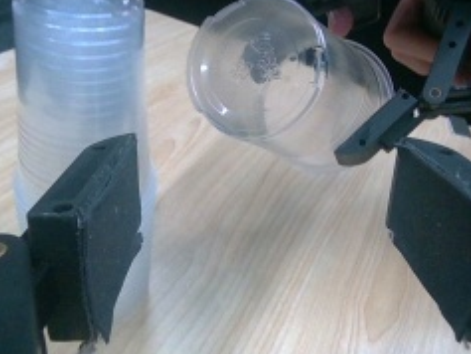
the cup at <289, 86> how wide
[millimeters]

45 mm

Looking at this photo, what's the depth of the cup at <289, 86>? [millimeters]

140 mm

